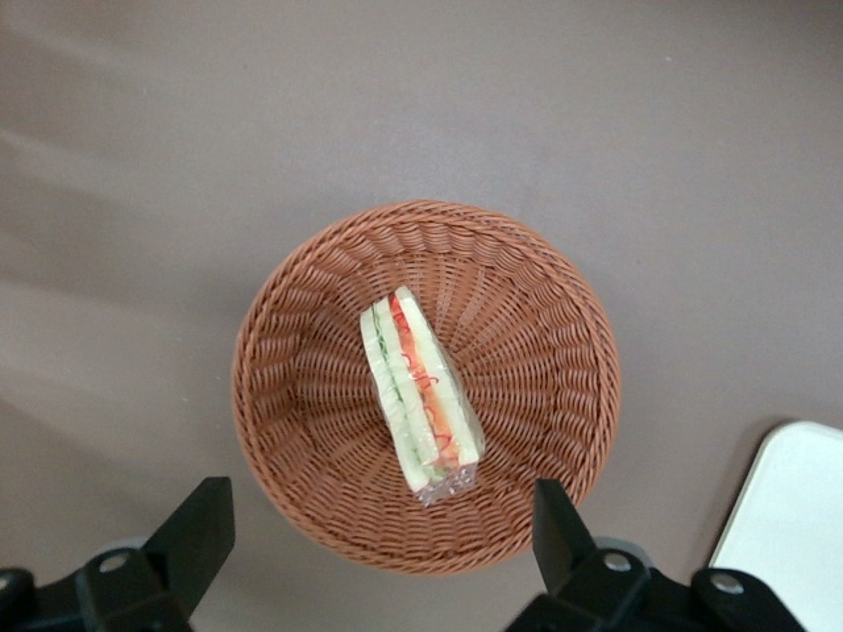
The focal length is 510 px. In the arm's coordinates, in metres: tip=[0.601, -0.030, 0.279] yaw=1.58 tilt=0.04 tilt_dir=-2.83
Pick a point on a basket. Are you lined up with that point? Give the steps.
Basket: pixel (516, 316)
Spot straight below the gripper: (408, 362)
Error right in the picture ≈ 0.086 m
Error up in the picture ≈ 0.023 m
Picture right, in the arm's axes = (cos(yaw), sin(yaw)) = (cos(1.58), sin(1.58)) = (-0.009, 1.000)
Picture up, in the arm's axes = (-sin(yaw), cos(yaw)) = (-1.000, -0.009)
Move = error right · picture right + error up · picture up = 0.086 · (-0.009, 1.000) + 0.023 · (-1.000, -0.009) = (-0.024, 0.086) m
Goal = tip + move = (0.601, -0.030) + (-0.024, 0.086) = (0.577, 0.056) m
Length of the move = √((-0.024)² + 0.086²) = 0.089 m
Lined up (within 0.02 m)? 0.089 ≥ 0.02, so no
